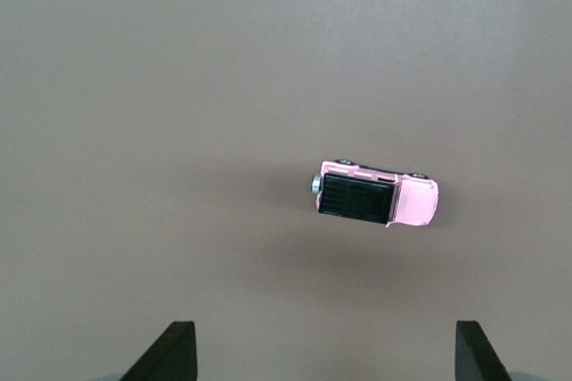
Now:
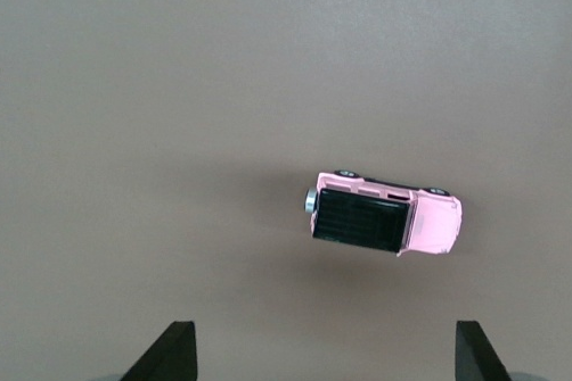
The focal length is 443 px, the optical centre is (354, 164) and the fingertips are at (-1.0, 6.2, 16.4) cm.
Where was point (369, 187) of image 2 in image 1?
[363, 172]
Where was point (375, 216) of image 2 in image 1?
[368, 195]
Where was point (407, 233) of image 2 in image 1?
[393, 209]
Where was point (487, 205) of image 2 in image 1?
[460, 187]
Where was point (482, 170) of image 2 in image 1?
[455, 158]
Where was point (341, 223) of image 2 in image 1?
[340, 200]
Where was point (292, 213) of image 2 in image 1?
[299, 196]
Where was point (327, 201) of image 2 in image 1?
[329, 184]
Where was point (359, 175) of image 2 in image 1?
[355, 163]
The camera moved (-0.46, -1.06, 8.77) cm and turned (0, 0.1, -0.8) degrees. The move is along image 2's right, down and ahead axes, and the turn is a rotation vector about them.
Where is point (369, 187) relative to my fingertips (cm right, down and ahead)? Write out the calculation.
Match in image 1: (363, 172)
Lens distortion: small
Corrected for the turn = (363, 172) rotated by (0, -0.1, 0.8) degrees = (362, 172)
Disparity in y = 172 − 187 = -15 px
Pixels from centre = 172 − 164 = 8 px
Depth = (focal length × move down − pixels from centre × move ahead) / disparity = (443 × (-1.06) − 8 × 8.77) / (-15) = (-469.58 − 70.16) / (-15) = -539.74 / (-15) = 36.0 cm
Right of the camera = (x − centre x) × depth / focal length = (369 − 354) × 36.0 / 443 = 1.2 cm
Down from the camera = (y − centre y) × depth / focal length = (187 − 164) × 36.0 / 443 = 1.9 cm
From the fingertips = (right, down, depth) − fingertips = (1.2, 1.9, 36.0) − (-1.0, 6.2, 16.4) = (2.2, -4.3, 19.6) cm
Would closing now pinch that exact spot? no
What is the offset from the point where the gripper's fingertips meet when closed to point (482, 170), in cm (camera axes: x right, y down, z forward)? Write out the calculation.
Match in image 1: (455, 158)
Lens distortion: small
Corrected for the turn = (455, 158) rotated by (0, -0.1, 0.8) degrees = (454, 159)
Disparity in x = 454 − 482 = -28 px
Pixels from centre = 454 − 354 = 100 px
Depth = (focal length × move right − pixels from centre × move ahead) / disparity = (443 × (-0.46) − 100 × 8.77) / (-28) = (-203.78 − 877) / (-28) = -1080.78 / (-28) = 38.6 cm
Right of the camera = (x − centre x) × depth / focal length = (482 − 354) × 38.6 / 443 = 11.2 cm
Down from the camera = (y − centre y) × depth / focal length = (170 − 164) × 38.6 / 443 = 0.5 cm
From the fingertips = (right, down, depth) − fingertips = (11.2, 0.5, 38.6) − (-1.0, 6.2, 16.4) = (12.2, -5.7, 22.2) cm
Would closing now pinch that exact spot? no
